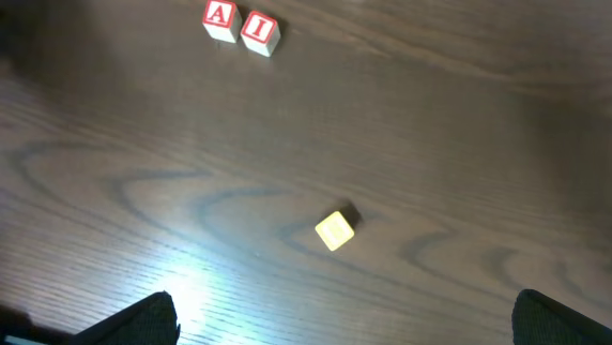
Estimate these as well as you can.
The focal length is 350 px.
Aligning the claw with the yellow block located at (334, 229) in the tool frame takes 1 centimeter left and 11 centimeters down.
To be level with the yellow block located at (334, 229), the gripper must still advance 23 centimeters.
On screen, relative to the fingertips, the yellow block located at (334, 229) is higher.
